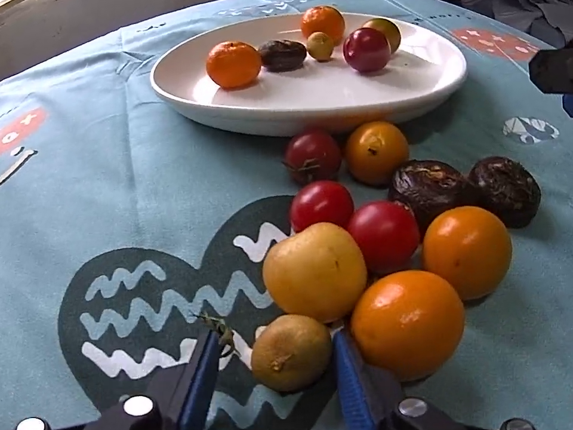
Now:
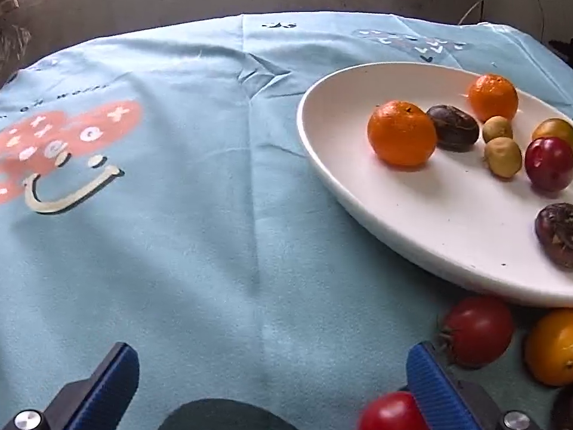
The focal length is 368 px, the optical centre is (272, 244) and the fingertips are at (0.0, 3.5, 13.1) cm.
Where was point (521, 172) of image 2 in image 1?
[348, 68]
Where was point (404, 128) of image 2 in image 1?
[228, 57]
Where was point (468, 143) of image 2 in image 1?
[298, 62]
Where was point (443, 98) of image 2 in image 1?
[280, 38]
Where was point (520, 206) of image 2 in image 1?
[342, 85]
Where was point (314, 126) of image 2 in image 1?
[167, 80]
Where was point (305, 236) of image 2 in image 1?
[167, 146]
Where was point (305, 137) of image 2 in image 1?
[156, 86]
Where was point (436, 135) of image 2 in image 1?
[260, 58]
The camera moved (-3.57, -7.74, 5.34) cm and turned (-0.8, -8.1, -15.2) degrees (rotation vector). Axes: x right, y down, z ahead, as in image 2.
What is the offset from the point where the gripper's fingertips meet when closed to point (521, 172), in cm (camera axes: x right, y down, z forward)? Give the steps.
Same point in image 1: (348, 68)
Lens distortion: too large to triangulate
Depth ~ 21.6 cm
Right of the camera ~ 17.9 cm
Down from the camera ~ -5.1 cm
From the fingertips = (right, down, depth) - fingertips = (17.9, -5.1, 21.6) - (0.0, 3.5, 13.1) = (17.9, -8.6, 8.5) cm
Between the fingers? no
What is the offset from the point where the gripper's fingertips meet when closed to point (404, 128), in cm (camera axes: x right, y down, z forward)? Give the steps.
Same point in image 1: (228, 57)
Lens distortion: too large to triangulate
Depth ~ 19.9 cm
Right of the camera ~ 7.8 cm
Down from the camera ~ -6.8 cm
From the fingertips = (right, down, depth) - fingertips = (7.8, -6.8, 19.9) - (0.0, 3.5, 13.1) = (7.8, -10.3, 6.8) cm
Between the fingers? no
